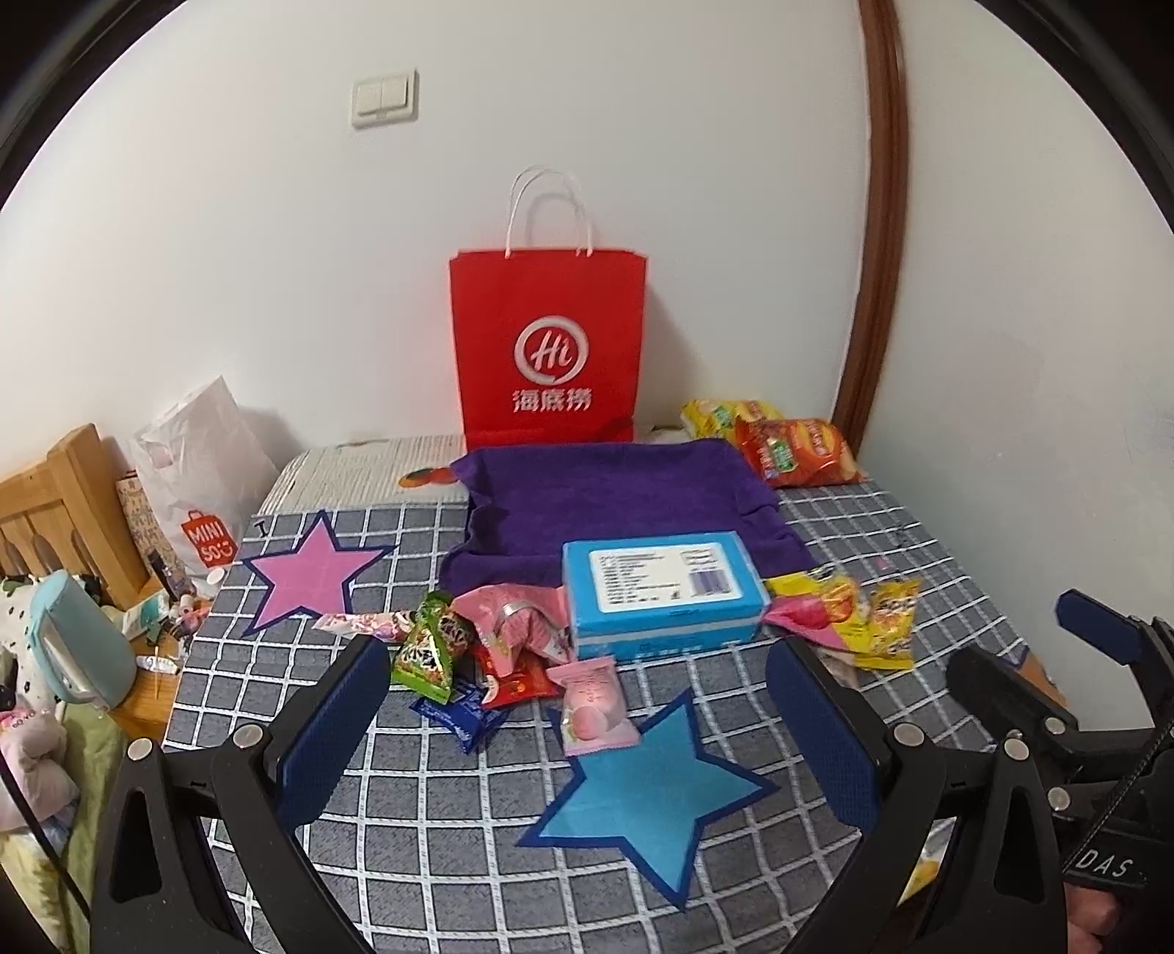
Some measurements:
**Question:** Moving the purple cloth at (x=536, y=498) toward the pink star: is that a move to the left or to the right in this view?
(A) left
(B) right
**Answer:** A

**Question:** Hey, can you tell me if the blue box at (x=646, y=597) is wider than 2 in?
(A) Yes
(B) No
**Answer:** A

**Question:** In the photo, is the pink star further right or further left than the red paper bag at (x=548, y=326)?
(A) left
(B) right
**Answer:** A

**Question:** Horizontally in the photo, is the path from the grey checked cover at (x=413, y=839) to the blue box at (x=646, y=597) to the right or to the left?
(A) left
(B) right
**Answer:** B

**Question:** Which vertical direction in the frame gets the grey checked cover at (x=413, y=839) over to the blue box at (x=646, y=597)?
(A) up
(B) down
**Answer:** A

